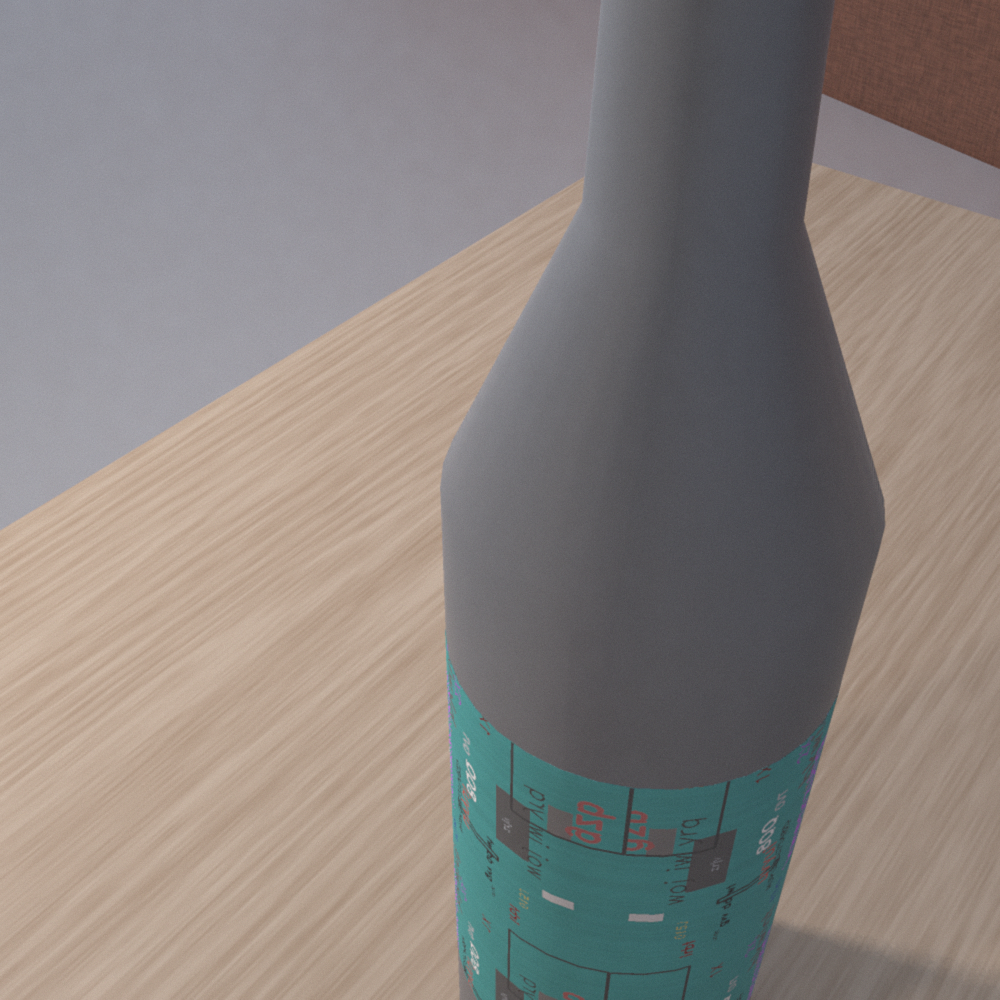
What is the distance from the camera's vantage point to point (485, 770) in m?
0.223

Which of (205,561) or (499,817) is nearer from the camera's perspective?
(499,817)

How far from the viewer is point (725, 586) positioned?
177mm

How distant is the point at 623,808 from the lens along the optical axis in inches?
8.14

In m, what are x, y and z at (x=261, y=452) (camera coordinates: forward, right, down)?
(0.512, -0.102, -0.020)

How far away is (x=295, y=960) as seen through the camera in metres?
0.338

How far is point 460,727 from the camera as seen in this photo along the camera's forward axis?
0.228 metres

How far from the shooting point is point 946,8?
278.9cm

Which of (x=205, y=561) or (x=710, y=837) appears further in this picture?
(x=205, y=561)

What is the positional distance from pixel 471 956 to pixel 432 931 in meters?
0.069

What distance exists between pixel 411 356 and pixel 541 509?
1.298 ft

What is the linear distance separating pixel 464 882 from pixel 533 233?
458 millimetres

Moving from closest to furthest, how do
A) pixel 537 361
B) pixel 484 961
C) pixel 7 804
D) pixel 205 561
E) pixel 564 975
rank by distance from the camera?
pixel 537 361, pixel 564 975, pixel 484 961, pixel 7 804, pixel 205 561

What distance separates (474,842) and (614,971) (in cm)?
3.8

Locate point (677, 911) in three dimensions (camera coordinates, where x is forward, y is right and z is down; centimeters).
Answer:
(22.8, 3.4, 7.8)

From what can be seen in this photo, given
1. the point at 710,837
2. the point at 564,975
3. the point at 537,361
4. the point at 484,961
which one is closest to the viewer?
the point at 537,361

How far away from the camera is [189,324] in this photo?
2.314 metres

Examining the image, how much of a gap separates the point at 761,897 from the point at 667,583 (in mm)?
99

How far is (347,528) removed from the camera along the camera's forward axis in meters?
0.475

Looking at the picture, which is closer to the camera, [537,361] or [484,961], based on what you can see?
[537,361]

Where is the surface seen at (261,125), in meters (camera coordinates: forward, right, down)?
(3.012, -0.599, -0.940)

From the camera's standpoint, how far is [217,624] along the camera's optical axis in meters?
0.436

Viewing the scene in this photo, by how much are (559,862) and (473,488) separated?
0.253 ft
